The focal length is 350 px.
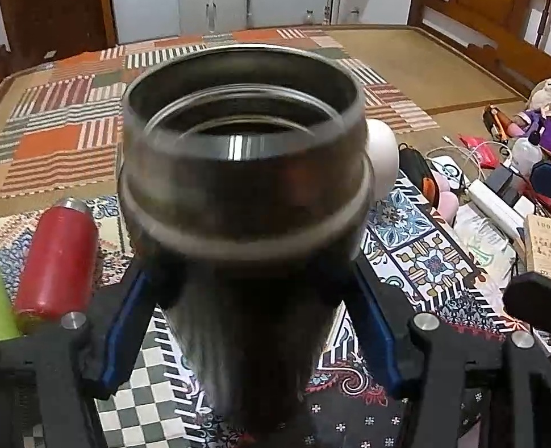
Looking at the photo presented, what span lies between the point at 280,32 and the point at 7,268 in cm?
129.3

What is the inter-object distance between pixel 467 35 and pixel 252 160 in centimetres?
164.1

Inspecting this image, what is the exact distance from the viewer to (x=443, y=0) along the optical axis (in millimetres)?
1226

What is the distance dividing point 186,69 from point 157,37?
2.161 metres

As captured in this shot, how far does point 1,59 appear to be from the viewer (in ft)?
2.977

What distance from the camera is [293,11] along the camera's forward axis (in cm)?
196.7

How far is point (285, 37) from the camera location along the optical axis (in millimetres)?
1197

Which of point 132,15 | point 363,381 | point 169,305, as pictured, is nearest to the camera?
point 169,305

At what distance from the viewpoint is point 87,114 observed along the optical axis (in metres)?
0.785

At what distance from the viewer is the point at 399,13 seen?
156.8 cm

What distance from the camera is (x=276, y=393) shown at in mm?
141

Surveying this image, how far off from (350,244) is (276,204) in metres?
0.025

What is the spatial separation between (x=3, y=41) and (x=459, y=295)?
3039mm

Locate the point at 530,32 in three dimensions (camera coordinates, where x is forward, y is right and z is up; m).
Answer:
(0.926, 1.012, 0.667)

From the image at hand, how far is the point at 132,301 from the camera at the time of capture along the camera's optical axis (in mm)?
84

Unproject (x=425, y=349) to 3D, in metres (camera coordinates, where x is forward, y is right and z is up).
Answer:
(0.073, 0.035, -0.030)

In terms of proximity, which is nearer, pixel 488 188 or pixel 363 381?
pixel 363 381

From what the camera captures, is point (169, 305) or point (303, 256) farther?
point (169, 305)

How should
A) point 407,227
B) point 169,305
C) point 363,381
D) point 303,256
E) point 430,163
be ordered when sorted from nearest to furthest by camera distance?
point 303,256, point 169,305, point 363,381, point 407,227, point 430,163

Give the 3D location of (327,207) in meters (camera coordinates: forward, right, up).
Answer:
(0.067, 0.010, 0.003)

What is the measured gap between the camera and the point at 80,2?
1848 mm

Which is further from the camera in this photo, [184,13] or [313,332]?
[184,13]

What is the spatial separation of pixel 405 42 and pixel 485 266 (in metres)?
1.148
